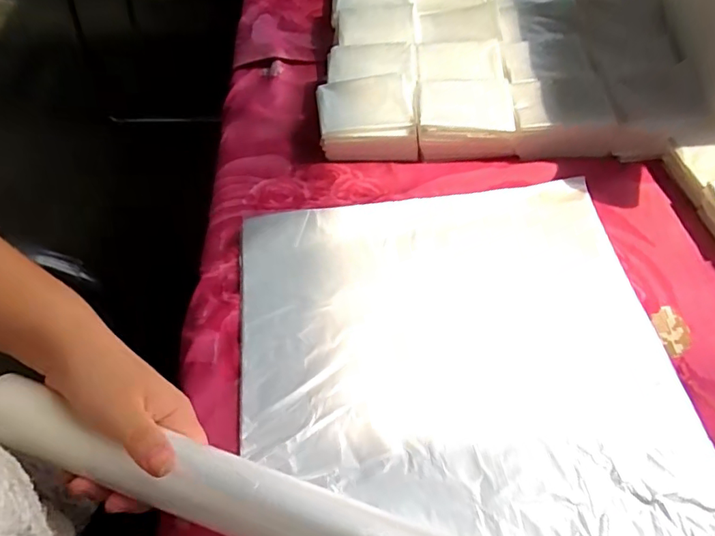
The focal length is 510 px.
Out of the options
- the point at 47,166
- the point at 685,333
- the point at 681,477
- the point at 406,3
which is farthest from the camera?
the point at 47,166

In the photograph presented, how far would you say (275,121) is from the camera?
52.6cm

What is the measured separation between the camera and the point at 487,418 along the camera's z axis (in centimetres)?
34.6

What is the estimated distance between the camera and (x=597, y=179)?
1.519 feet

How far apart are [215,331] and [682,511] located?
1.097 feet

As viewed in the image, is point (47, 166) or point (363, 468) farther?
point (47, 166)

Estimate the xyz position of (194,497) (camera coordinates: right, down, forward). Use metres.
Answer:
(-0.089, 0.125, 0.280)

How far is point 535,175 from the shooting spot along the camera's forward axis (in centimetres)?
46.3

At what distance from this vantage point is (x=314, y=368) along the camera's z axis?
14.69 inches

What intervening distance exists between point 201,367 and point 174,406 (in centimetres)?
6.8

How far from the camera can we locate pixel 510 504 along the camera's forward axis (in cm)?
31.7

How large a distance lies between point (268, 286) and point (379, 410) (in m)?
0.133

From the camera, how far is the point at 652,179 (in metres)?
0.464

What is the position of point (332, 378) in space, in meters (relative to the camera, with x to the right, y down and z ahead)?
(-0.018, 0.079, 0.368)

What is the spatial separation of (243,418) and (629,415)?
0.260 meters

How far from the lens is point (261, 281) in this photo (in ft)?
1.356

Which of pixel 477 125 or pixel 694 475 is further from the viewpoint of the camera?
pixel 477 125

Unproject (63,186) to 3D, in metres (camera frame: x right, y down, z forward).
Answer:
(-1.011, -0.280, 1.763)

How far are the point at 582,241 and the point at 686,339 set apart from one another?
104mm

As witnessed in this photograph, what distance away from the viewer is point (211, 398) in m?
0.368

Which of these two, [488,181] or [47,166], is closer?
[488,181]

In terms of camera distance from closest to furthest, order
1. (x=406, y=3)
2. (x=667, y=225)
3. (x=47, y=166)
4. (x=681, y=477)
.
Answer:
(x=681, y=477), (x=667, y=225), (x=406, y=3), (x=47, y=166)
